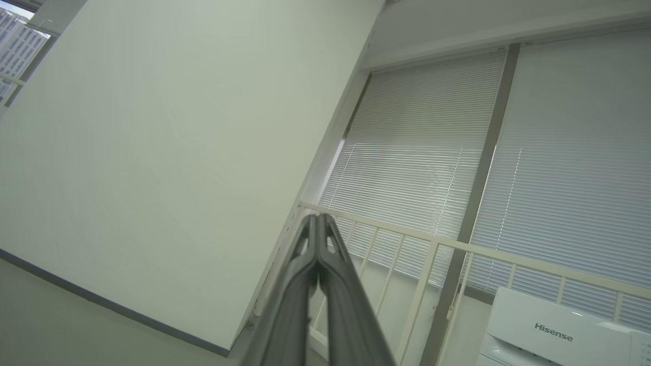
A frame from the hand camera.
Estimate the camera's range to the spot at <513, 324>. [cm] Roughly is fine. Say it as you would aloud.
Answer: Forty-seven centimetres
i need the depth for the spot at <531, 328>
[cm] Roughly is fine. Say it as you would aloud.
Answer: Forty-six centimetres
Give an estimate of the distance between the spot at <513, 324> and the spot at <589, 328>. [cm] Roughly is fine. Say it as you would aloud.
Answer: Twelve centimetres
distance camera the spot at <589, 328>
[cm] Roughly is fine. Say it as you would aloud.
Answer: Forty-two centimetres
